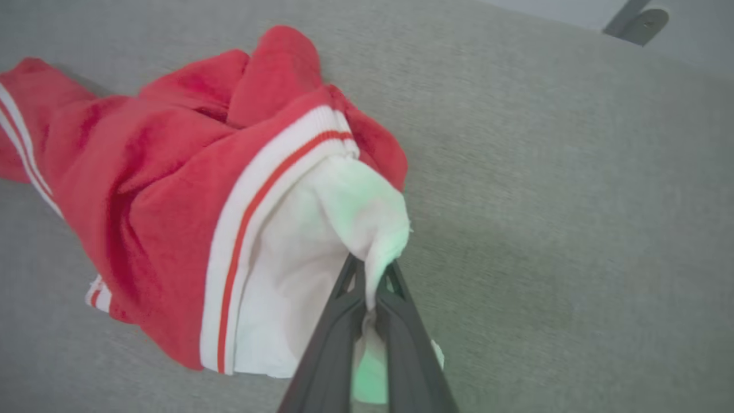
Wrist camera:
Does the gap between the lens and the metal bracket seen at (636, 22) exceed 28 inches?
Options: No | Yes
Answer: No
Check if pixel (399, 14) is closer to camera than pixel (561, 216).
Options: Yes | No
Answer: No
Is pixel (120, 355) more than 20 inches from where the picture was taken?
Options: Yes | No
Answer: No
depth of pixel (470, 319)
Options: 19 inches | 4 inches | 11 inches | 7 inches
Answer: 7 inches
